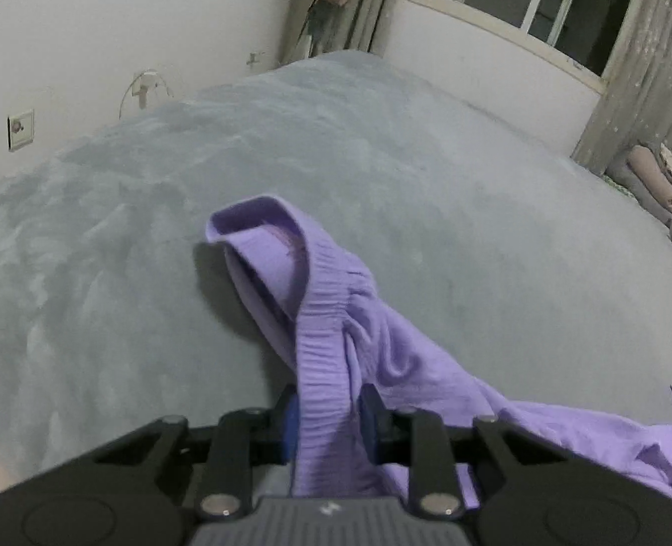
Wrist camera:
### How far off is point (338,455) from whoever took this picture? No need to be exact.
That's 13 cm.

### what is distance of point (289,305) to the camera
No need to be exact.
The depth is 16 cm.

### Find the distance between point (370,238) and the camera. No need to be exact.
Roughly 27 cm from the viewpoint.

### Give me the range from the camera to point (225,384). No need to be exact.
15 cm from the camera.

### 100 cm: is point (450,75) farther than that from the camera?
yes

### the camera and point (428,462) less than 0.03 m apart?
no

